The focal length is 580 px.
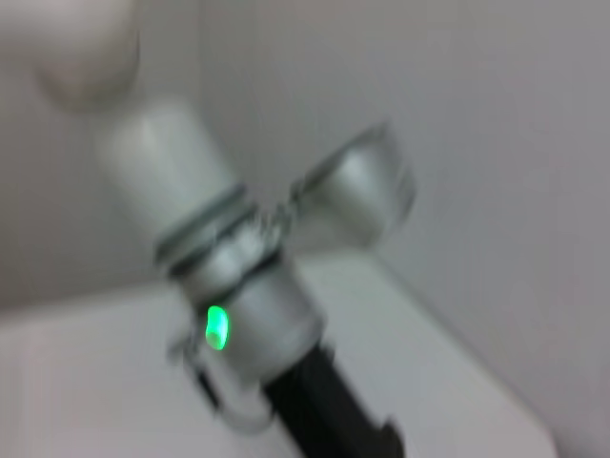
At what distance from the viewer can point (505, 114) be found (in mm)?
614

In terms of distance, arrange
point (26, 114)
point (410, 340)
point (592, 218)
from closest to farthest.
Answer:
point (592, 218), point (410, 340), point (26, 114)

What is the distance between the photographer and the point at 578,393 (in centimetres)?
58.1

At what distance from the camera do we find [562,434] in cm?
60.8

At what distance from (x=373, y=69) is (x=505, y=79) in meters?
0.271

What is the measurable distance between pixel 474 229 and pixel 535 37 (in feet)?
0.735

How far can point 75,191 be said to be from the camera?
4.574 ft

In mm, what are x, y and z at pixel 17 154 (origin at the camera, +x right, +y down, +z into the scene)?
(-669, -174, 1328)

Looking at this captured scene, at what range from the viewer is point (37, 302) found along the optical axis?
60.46 inches

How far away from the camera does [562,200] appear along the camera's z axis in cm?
56.4

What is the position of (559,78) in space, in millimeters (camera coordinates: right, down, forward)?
(232, -142, 546)

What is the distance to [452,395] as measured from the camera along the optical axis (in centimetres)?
65.2

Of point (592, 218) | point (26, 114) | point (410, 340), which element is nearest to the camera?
point (592, 218)

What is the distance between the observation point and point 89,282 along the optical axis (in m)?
1.545

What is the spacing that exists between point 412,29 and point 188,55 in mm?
826

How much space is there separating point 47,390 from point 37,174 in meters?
0.903

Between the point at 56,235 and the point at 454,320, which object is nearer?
the point at 454,320

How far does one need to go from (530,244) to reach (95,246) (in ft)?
3.880

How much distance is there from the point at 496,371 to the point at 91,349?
468mm

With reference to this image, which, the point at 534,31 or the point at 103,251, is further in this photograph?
the point at 103,251

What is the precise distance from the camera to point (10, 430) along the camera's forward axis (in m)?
0.542

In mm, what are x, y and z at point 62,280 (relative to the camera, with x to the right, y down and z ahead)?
(-651, 130, 1521)

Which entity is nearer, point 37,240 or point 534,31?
point 534,31
